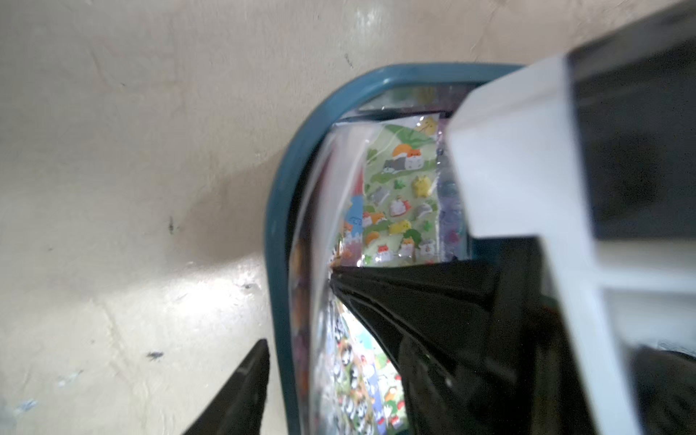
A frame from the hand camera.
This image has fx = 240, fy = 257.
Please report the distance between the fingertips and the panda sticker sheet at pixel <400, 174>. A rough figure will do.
97 mm

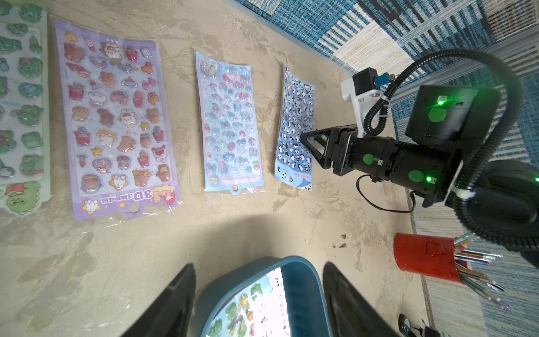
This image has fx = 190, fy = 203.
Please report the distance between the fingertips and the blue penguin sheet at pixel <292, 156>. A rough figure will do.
259 mm

